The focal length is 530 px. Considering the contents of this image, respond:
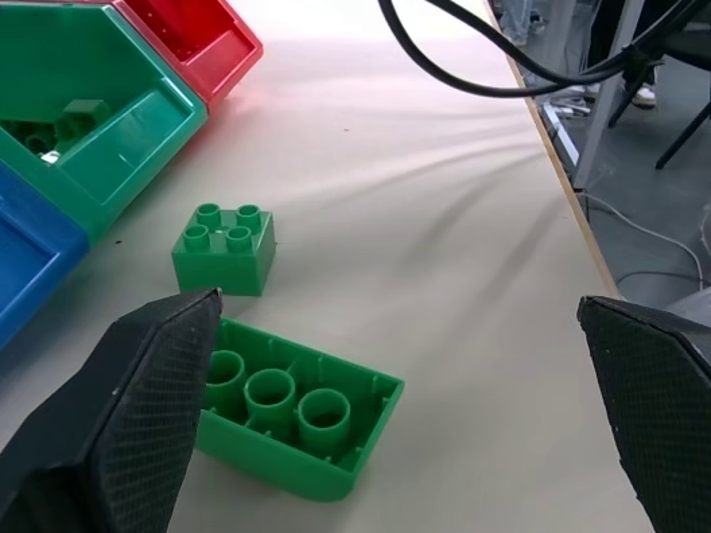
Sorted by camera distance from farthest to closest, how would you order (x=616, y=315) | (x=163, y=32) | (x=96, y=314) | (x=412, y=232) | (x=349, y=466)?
(x=163, y=32), (x=412, y=232), (x=96, y=314), (x=349, y=466), (x=616, y=315)

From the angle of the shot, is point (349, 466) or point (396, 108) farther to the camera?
point (396, 108)

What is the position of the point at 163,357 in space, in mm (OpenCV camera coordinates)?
(-27, 13, 74)

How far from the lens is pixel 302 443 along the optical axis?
131mm

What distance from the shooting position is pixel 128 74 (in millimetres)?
259

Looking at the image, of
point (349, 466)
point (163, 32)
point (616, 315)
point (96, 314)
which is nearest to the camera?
point (616, 315)

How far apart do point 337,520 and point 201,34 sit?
335 millimetres

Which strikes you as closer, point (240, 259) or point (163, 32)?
point (240, 259)

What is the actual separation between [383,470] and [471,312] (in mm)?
74

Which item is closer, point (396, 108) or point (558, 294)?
point (558, 294)

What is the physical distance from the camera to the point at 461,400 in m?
0.16

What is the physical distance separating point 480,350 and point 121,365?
13.0 centimetres

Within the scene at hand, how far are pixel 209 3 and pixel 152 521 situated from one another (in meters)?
0.36

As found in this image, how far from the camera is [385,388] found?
13.6 cm

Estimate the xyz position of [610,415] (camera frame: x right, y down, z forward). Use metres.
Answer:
(0.044, 0.026, 0.090)

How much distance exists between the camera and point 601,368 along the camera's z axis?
9.5 centimetres

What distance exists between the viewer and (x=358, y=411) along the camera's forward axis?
0.14m

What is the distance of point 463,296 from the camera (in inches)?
7.81

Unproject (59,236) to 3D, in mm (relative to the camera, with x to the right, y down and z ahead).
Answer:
(-94, -10, 169)

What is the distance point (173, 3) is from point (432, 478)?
1.156 ft

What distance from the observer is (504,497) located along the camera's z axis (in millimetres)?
131

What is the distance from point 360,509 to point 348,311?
77 mm

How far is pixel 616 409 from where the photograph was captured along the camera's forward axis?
88 millimetres
